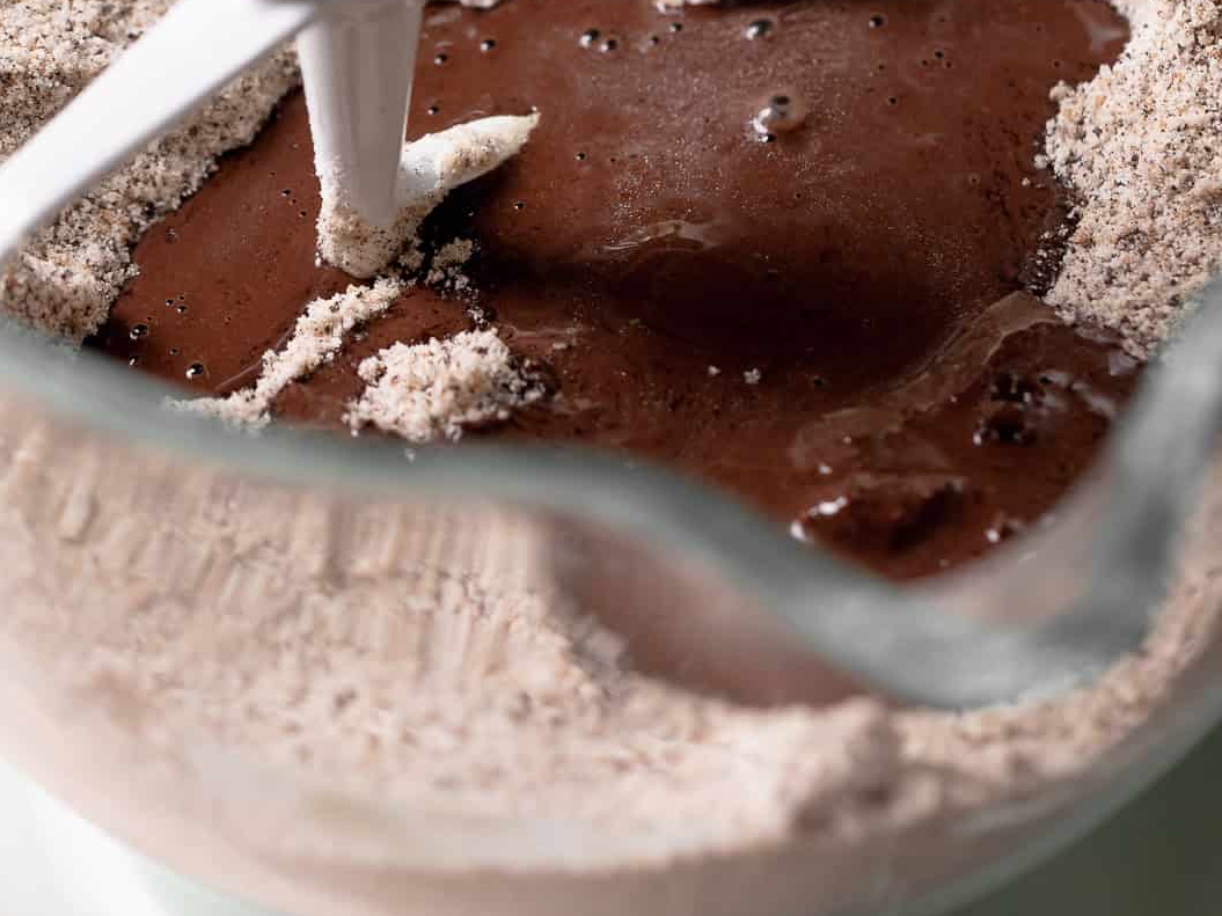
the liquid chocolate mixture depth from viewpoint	0.715 m.
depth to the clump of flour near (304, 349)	0.696 m.
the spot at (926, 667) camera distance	0.537 m.
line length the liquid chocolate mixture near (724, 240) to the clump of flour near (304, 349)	0.082 m.
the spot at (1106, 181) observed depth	0.721 m.
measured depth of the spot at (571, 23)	0.767 m.
